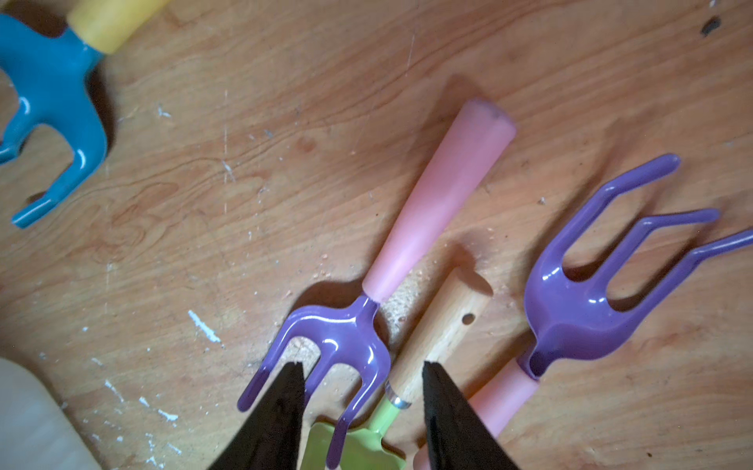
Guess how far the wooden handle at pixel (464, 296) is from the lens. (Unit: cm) Maybe 13.1 centimeters.
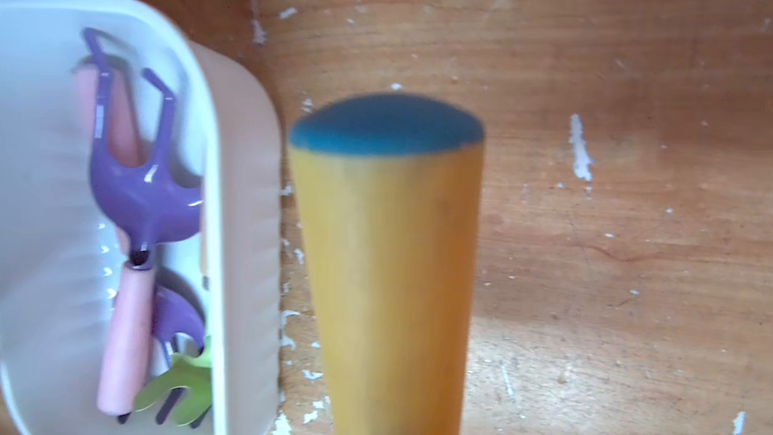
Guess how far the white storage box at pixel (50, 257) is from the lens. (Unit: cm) Maybe 25.1 centimeters.
